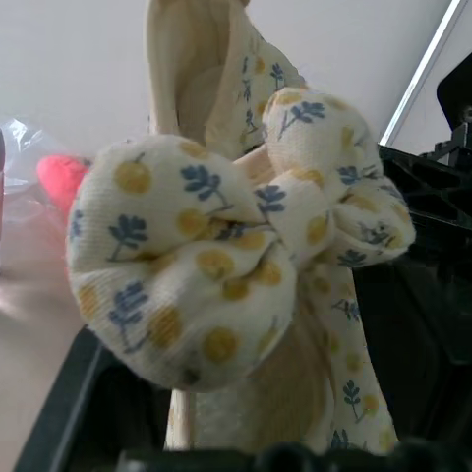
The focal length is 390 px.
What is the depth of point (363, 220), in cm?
6.8
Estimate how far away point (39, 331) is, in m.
0.26
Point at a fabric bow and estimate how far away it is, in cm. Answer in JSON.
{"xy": [188, 253], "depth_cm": 5.8}
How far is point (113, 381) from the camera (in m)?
0.06
